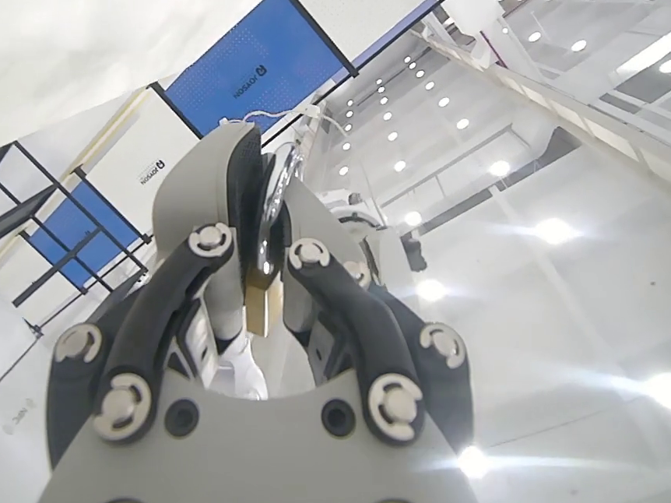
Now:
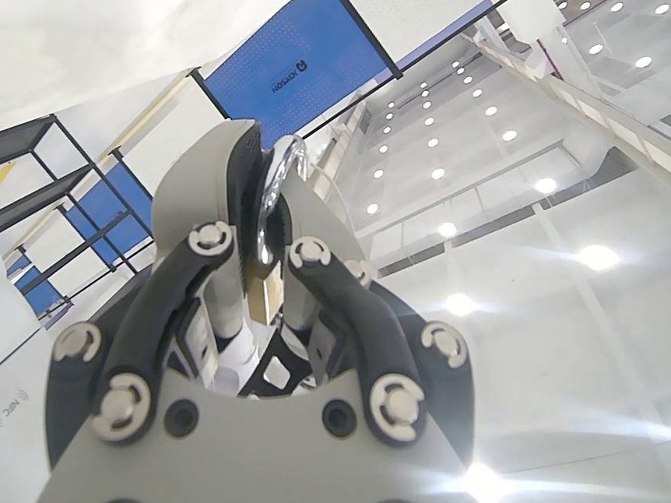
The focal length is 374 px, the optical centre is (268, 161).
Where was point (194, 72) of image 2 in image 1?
[154, 84]
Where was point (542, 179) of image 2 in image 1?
[495, 162]
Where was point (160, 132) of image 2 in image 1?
[124, 146]
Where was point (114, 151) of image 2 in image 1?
[77, 169]
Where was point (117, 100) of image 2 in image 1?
[77, 116]
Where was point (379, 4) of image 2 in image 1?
[331, 6]
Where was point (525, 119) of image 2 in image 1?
[475, 107]
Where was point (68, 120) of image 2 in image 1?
[29, 142]
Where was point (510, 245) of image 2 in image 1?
[472, 228]
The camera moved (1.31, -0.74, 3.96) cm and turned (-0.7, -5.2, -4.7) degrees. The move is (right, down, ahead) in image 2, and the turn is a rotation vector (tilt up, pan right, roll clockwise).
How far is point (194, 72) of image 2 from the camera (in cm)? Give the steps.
Same point in image 1: (154, 84)
Lens distortion: small
With the camera's turn undone = (154, 84) rotated by (0.7, 5.2, 4.7) degrees = (197, 73)
Shift in x = 197 - 194 = 3 px, too small to triangulate
Depth by eye: about 371.3 cm
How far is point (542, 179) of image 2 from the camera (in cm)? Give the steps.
Same point in image 1: (495, 162)
Lens distortion: too large to triangulate
Depth by eye: about 800.2 cm
